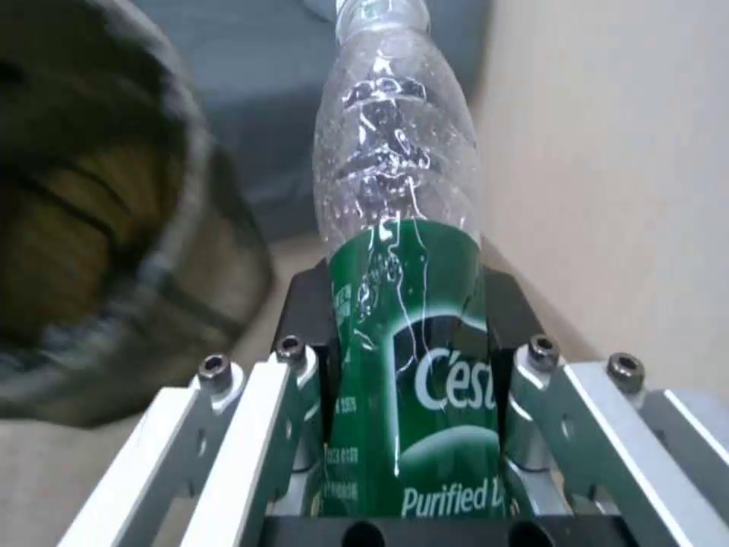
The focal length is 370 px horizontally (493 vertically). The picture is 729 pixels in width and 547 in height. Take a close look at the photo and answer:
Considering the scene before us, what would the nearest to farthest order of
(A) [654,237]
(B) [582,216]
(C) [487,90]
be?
(A) [654,237] < (B) [582,216] < (C) [487,90]

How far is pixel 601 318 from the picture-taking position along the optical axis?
71.0 cm

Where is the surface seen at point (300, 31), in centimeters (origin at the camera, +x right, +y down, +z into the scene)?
(-15.7, -45.8, 92.6)

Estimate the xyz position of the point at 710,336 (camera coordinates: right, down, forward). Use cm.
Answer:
(52.6, 7.0, 55.0)

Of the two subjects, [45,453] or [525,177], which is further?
[525,177]

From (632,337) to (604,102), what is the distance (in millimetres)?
318

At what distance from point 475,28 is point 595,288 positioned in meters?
0.48

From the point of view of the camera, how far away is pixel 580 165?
0.67 metres

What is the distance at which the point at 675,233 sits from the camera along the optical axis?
1.836ft

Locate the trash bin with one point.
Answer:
(99,251)

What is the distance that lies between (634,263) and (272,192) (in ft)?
2.29

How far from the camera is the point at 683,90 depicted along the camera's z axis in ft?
1.67

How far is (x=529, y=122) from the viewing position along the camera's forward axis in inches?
29.63

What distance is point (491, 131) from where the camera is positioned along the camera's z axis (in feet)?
2.80

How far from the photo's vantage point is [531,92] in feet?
2.39

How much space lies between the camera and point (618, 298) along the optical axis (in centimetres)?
66.7

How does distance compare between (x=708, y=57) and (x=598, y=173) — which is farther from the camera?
(x=598, y=173)

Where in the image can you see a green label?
[413, 396]

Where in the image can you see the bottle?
(402,320)

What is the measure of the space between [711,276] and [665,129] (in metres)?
0.17
